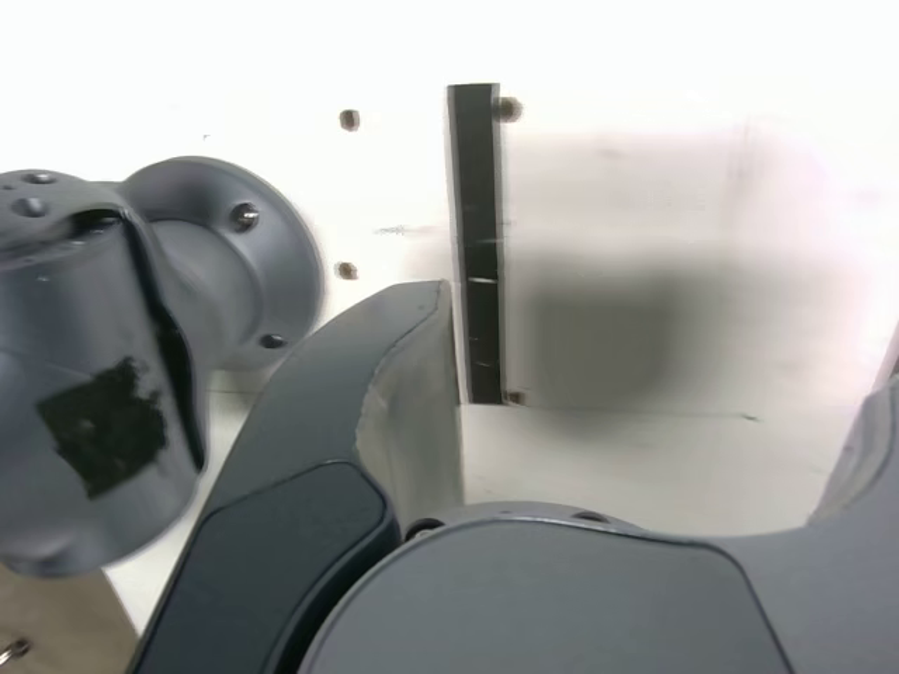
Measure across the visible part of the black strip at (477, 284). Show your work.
Real span ≈ 14.8 cm
Edge pixels: (475, 85), (479, 403)
Apparent span = √((479 − 475)² + (403 − 85)²) = 318 px
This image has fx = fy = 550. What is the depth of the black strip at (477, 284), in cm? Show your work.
Distance from the camera = focal length × real span / apparent span = 550 × 14.8 / 318 = 25.6 cm
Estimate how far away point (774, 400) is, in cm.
25.4
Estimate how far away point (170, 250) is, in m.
0.21
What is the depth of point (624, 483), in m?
0.29
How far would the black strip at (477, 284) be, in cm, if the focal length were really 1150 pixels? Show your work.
Distance from the camera = focal length × real span / apparent span = 1150 × 14.8 / 318 = 53.5 cm
